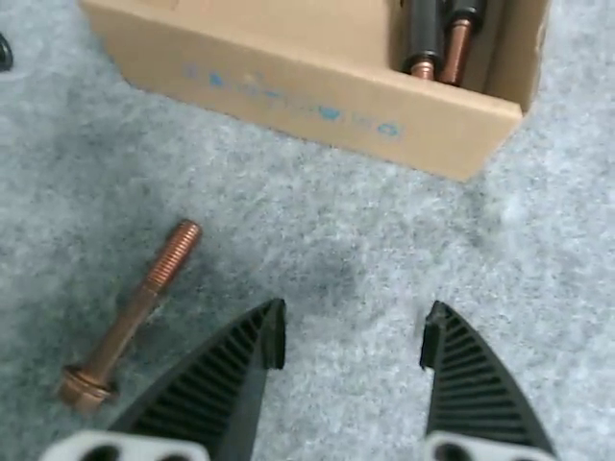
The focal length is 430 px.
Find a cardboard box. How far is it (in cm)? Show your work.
Position in the image: (288, 87)
Endpoints: (150, 90), (536, 90)
Size in pixels = 536 - 150 = 386 px
Physical size ≈ 14.9 cm
Depth = focal length × physical size / size in pixels = 430 × 14.9 / 386 = 16.6 cm
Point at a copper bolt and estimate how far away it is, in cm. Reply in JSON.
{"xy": [130, 318], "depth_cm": 15.5}
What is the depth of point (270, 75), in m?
0.150
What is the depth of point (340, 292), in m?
0.165
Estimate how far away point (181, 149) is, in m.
0.182
